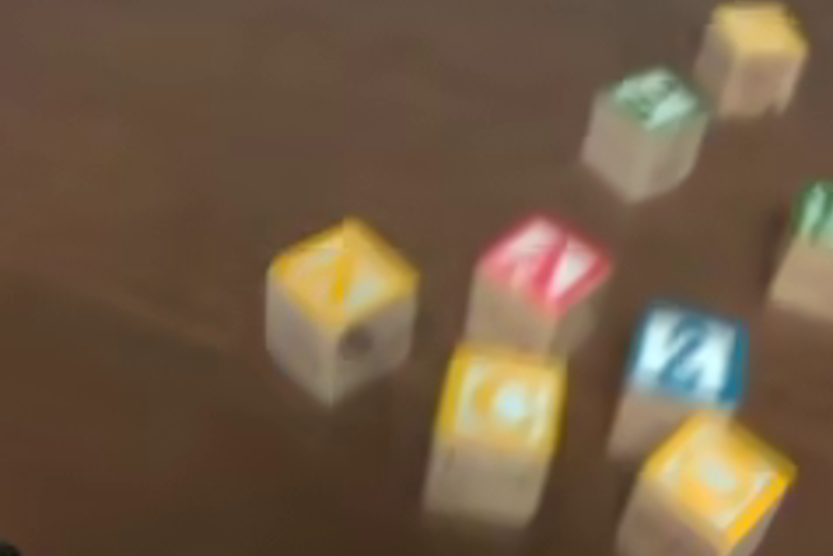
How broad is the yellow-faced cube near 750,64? 3.6 cm
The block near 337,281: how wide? 4.6 cm
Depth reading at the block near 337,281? 30.8 cm
